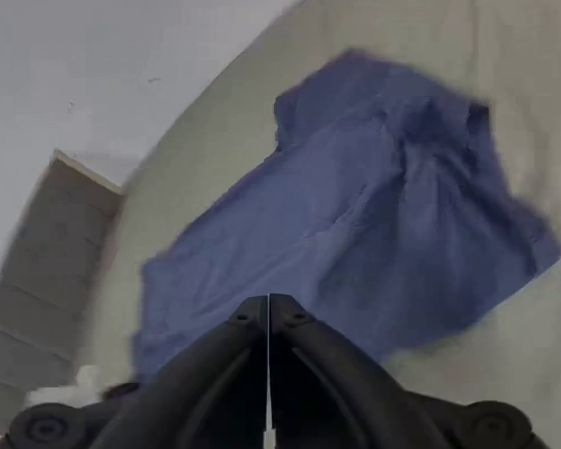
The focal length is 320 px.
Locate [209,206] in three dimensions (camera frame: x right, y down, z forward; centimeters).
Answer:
(-14.0, -3.3, 61.4)

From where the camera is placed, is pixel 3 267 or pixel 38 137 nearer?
pixel 3 267

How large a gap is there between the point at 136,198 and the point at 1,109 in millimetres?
802

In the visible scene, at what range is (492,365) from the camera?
186mm

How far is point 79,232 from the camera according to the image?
111.3 cm

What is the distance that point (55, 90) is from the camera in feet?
3.210

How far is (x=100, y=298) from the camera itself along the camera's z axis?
3.178 feet

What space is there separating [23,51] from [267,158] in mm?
1136

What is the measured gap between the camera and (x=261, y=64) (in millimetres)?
773

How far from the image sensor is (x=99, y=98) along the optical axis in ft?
3.410

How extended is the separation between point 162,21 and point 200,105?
0.327m

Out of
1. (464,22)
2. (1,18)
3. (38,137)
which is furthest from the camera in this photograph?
(38,137)

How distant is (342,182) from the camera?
36.9 centimetres

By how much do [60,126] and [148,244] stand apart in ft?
2.632

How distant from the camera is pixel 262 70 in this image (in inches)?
29.24

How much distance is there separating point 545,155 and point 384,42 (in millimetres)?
326

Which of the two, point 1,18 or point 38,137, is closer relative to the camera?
point 1,18

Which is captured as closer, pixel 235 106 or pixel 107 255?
pixel 235 106

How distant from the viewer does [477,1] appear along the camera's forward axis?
313 mm

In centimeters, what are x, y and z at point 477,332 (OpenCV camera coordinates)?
(14.8, 8.7, 20.6)

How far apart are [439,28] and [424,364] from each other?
41.6 centimetres

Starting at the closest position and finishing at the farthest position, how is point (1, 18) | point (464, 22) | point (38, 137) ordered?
point (464, 22), point (1, 18), point (38, 137)

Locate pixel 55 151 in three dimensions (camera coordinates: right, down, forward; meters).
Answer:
(-1.038, -0.296, 1.200)
